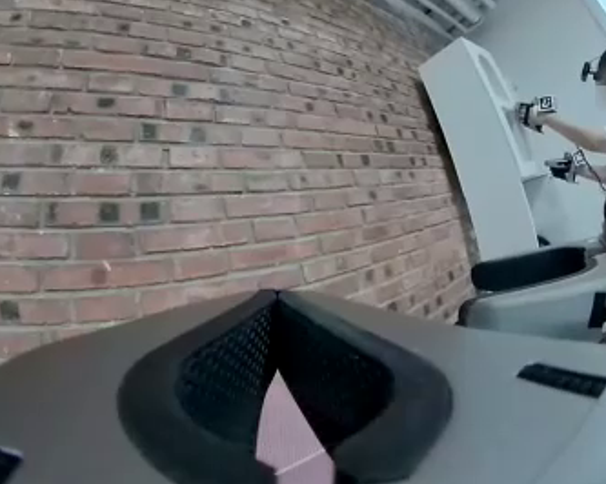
the spot at pixel (162, 113) depth (from camera): 0.518 m
front-most of the spot at pixel (341, 328), the spot at pixel (419, 191): the spot at pixel (341, 328)
the spot at pixel (452, 11) or the spot at pixel (233, 392) farther away: the spot at pixel (452, 11)
the spot at pixel (313, 337) depth (from camera): 0.097 m
the spot at pixel (215, 190) z distance from camera: 0.580 m
